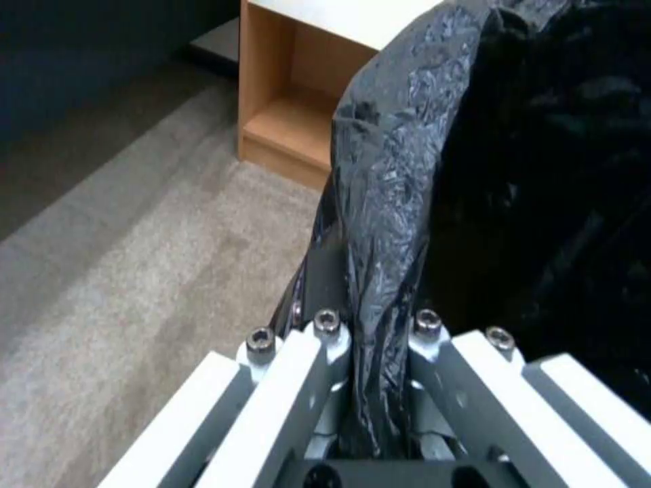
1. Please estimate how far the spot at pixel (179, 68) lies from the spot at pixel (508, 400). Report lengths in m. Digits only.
1.190
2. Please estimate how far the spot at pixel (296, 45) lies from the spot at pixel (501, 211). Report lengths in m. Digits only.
0.873
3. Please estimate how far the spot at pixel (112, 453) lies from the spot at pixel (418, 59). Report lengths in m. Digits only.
0.468
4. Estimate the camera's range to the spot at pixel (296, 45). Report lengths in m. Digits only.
0.950
